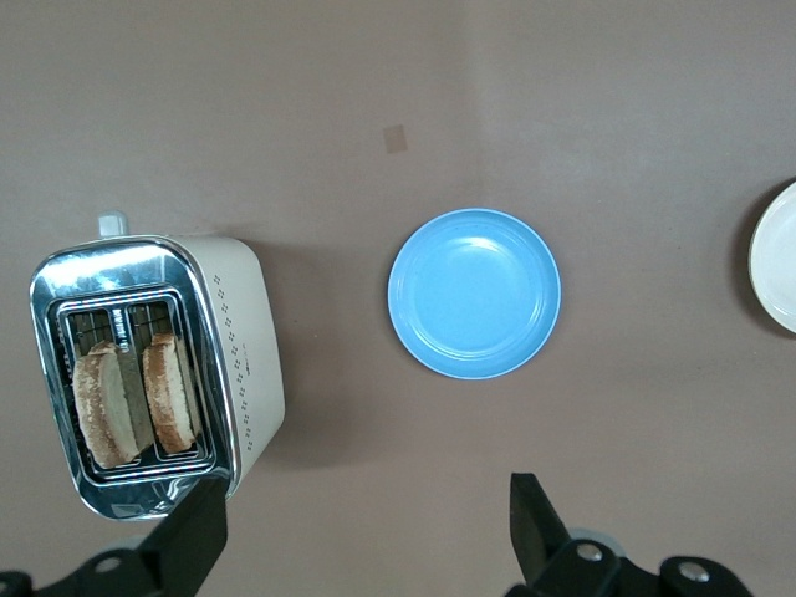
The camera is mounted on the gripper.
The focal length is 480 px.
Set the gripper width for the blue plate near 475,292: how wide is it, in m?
0.202m.

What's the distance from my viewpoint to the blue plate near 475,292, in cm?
57.0cm.

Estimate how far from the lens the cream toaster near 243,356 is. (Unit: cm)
45.9cm.

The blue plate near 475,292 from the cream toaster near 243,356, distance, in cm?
27.1cm.

